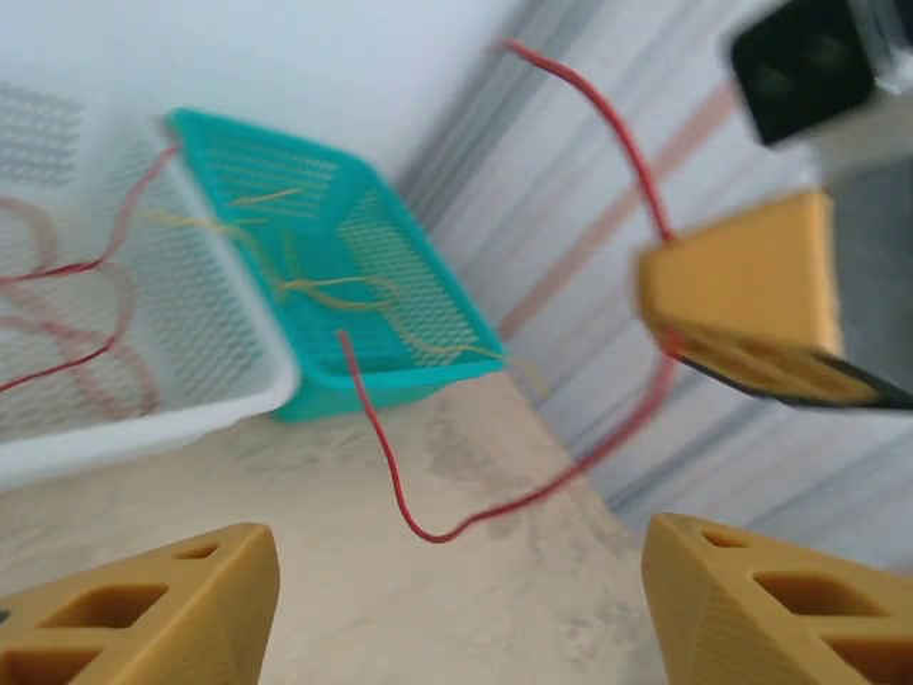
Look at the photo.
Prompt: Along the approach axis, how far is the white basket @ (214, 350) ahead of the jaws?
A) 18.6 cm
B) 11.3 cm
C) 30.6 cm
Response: C

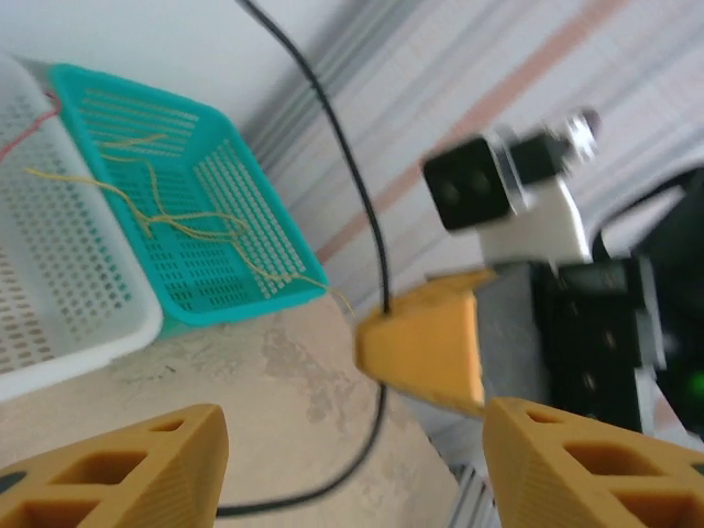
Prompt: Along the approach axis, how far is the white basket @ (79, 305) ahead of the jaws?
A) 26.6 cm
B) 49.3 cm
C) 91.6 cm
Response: A

